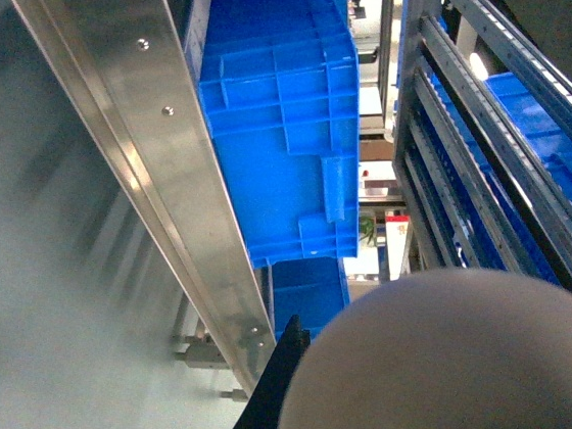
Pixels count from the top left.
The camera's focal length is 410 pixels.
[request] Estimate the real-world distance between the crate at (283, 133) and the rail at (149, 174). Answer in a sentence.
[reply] It comes to 0.151 m.
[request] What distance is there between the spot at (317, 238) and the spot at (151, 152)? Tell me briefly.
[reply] Around 0.268 m.
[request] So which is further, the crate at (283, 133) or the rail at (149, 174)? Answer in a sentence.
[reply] The crate is further away.
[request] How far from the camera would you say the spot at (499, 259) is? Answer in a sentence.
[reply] The spot at (499, 259) sits about 0.935 m away.
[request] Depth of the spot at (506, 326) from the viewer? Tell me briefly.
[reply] Somewhere near 0.072 m.
